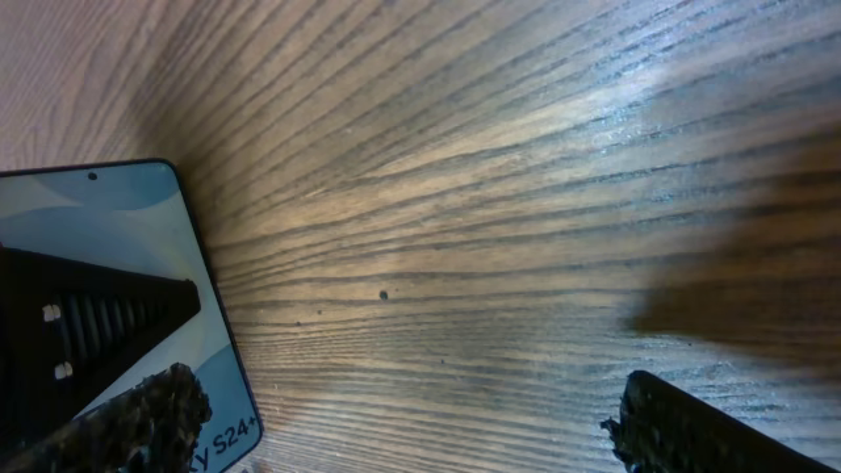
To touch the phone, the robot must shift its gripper 134 millimetres to the left, 3 millimetres up and 95 millimetres forward.
